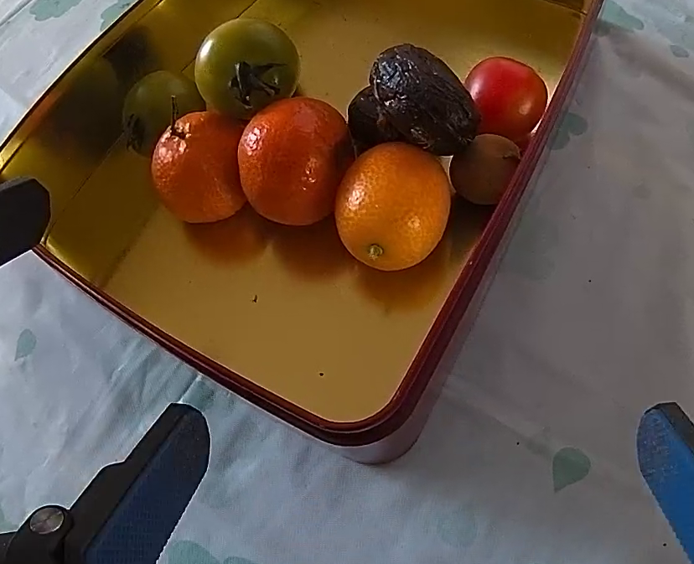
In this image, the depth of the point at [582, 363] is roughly 5.8 in.
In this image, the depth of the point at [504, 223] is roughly 4.7 in.
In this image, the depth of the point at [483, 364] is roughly 6.0 in.
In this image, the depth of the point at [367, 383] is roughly 6.1 in.
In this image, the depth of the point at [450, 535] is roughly 5.2 in.
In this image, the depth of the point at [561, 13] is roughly 8.6 in.
